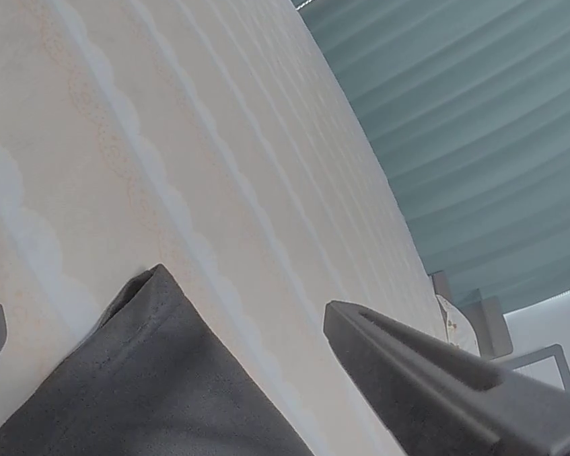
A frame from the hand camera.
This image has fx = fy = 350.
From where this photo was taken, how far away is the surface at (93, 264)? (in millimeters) It's 120 mm away.
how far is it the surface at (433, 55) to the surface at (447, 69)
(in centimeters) About 7.5 cm.
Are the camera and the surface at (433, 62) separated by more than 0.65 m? yes
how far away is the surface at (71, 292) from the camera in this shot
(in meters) It's about 0.109 m away.
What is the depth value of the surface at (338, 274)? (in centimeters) Somewhere near 37.6 cm.
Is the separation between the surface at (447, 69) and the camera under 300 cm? yes
